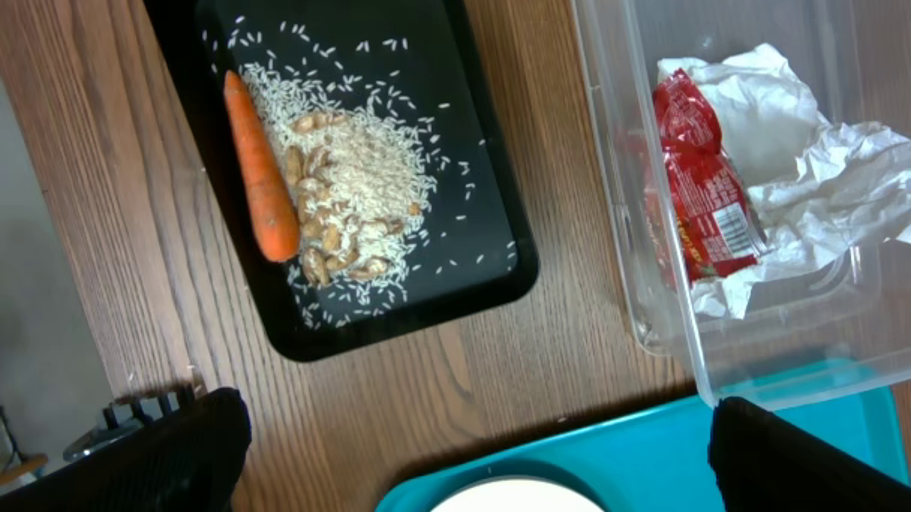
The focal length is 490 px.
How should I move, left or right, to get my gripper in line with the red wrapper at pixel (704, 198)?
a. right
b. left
a. right

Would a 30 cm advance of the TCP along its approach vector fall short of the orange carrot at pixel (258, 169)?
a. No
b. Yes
a. No

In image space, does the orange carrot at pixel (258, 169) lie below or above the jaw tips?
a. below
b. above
b. above

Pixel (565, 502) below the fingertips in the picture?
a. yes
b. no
a. yes

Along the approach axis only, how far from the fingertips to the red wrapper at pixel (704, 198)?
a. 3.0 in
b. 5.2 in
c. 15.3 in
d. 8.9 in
d. 8.9 in

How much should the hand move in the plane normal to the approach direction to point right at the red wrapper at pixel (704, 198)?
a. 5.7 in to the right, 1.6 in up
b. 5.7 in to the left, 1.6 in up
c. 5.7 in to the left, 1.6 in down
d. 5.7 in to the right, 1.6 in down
d. 5.7 in to the right, 1.6 in down

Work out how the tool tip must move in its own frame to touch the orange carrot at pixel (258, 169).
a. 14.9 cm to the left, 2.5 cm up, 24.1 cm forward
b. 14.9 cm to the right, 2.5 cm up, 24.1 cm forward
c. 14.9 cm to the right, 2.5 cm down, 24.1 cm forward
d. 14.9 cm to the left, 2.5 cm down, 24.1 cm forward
d. 14.9 cm to the left, 2.5 cm down, 24.1 cm forward

